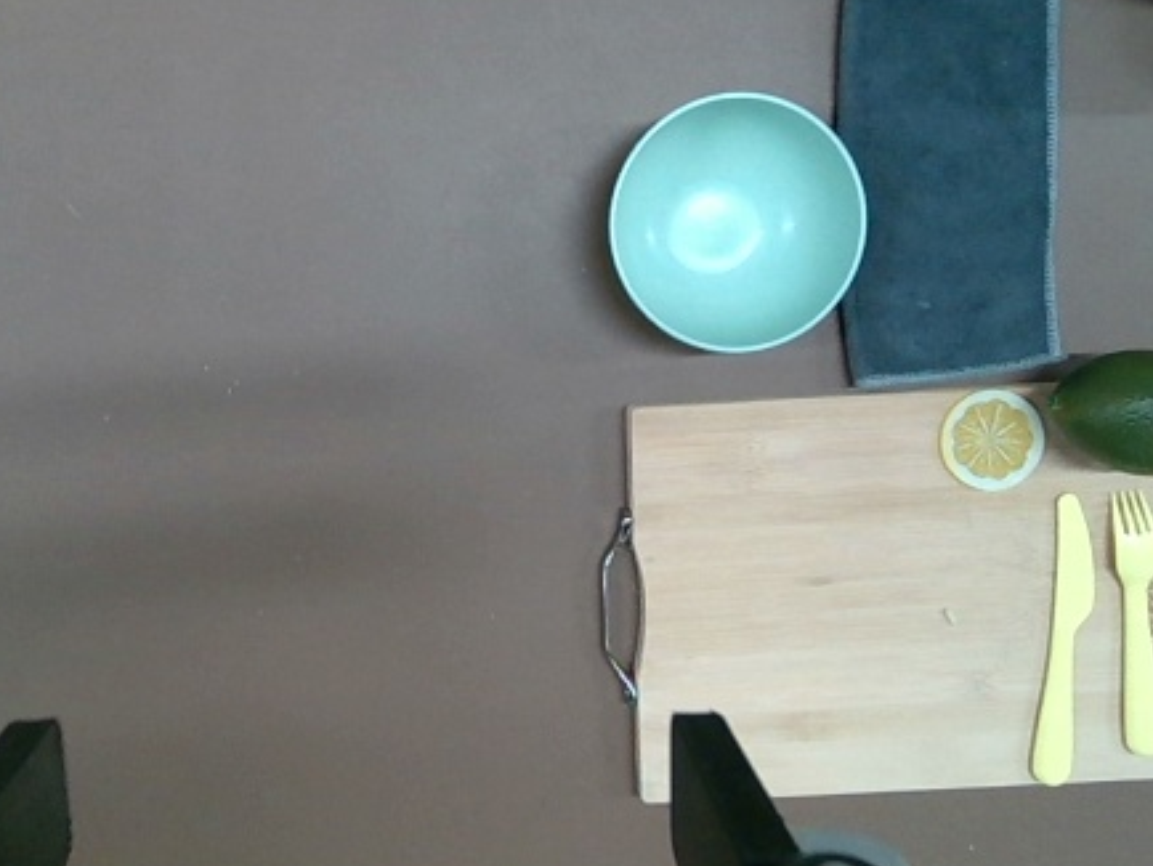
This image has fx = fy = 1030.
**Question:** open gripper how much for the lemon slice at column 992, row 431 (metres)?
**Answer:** 0.059

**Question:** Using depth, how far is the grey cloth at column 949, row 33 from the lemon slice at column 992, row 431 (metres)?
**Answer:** 0.224

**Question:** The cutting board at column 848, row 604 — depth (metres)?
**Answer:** 0.590

